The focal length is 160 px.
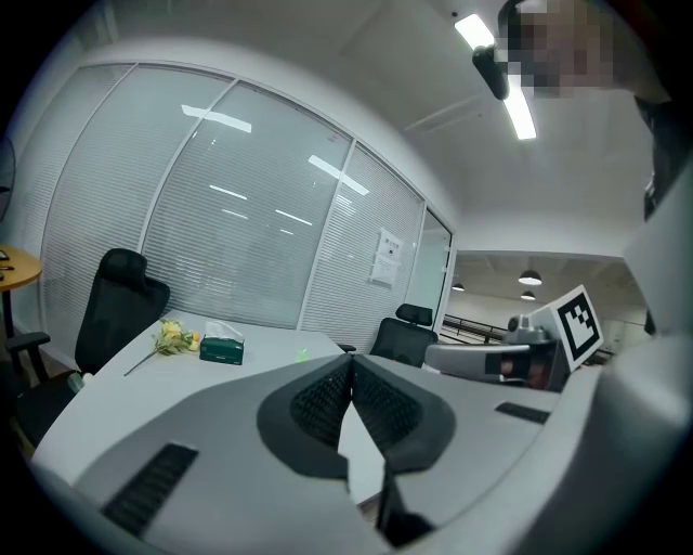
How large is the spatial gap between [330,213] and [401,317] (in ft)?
3.52

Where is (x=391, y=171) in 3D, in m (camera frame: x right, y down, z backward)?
(0.440, -1.055, -1.454)

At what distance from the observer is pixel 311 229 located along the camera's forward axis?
3.562 ft

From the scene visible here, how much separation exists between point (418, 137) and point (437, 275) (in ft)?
6.24

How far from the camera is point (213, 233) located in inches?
30.14

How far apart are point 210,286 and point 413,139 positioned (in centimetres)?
253.9

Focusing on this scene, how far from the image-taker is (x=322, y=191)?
109.7 cm

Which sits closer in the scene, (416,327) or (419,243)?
(416,327)

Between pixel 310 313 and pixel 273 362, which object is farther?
pixel 310 313

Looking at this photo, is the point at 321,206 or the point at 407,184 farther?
the point at 407,184

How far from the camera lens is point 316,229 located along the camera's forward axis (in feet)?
3.64

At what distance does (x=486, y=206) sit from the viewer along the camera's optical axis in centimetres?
199.5

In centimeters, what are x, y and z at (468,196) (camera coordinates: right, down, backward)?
(208.1, -137.9, -228.3)

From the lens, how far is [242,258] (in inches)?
34.27

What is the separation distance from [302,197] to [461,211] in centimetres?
264.5

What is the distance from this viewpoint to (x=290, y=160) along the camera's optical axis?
37.30 inches

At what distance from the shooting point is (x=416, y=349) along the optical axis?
1.15 m

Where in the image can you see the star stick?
(301, 352)
